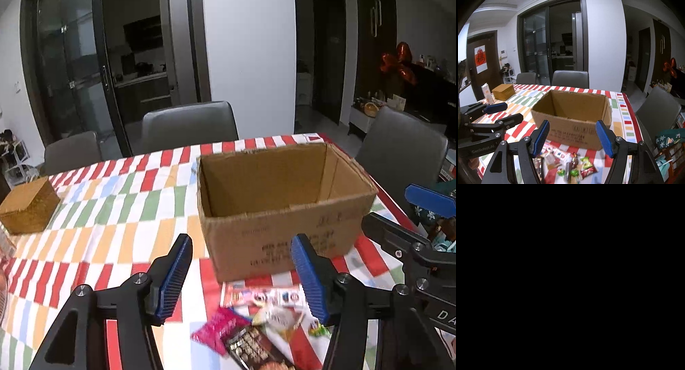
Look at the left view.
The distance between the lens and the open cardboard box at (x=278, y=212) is 21.9 centimetres.
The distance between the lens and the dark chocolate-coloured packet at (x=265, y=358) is 19.5 centimetres.
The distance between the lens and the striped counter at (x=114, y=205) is 49.2 centimetres.
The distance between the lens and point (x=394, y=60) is 158.0 centimetres.
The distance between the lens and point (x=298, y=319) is 23.7 centimetres.
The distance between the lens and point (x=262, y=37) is 109.9 centimetres.
